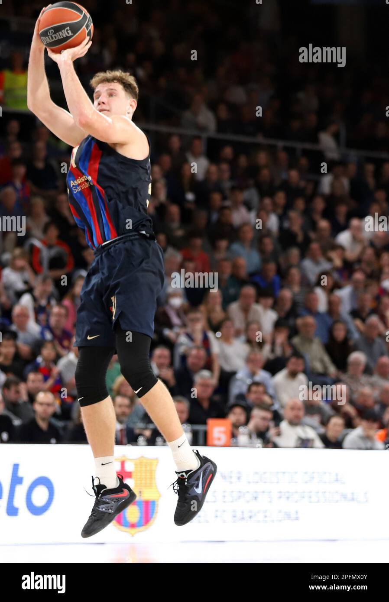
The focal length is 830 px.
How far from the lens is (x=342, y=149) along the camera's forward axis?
54.2ft

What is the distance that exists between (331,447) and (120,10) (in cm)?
936

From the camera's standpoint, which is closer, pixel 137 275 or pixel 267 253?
pixel 137 275

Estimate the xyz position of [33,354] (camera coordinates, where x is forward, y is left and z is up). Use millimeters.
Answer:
(9688, 1874, -616)

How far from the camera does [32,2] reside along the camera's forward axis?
45.8ft

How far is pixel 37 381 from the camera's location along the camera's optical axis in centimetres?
903

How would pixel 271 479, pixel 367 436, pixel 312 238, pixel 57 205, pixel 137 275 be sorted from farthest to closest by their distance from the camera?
pixel 312 238 > pixel 57 205 > pixel 367 436 > pixel 271 479 > pixel 137 275

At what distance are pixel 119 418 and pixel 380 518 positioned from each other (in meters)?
2.88

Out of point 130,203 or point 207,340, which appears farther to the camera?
point 207,340

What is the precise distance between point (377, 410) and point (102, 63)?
23.1 feet

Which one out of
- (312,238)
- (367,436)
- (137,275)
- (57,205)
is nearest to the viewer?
(137,275)

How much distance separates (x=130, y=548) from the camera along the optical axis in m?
6.18

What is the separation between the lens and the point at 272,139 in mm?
15430

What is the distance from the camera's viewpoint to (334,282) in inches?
519

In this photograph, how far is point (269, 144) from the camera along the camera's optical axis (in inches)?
599

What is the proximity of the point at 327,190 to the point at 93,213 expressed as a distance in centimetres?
1080

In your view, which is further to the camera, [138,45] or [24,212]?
[138,45]

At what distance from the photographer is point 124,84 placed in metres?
5.18

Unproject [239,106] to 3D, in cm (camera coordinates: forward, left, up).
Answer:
(1550, -84, 362)

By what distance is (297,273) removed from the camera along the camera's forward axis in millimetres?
12875

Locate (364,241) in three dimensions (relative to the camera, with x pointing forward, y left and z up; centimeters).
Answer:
(1406, -287, 101)

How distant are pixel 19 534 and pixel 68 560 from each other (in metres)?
1.75

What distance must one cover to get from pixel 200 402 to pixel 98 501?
4871 mm
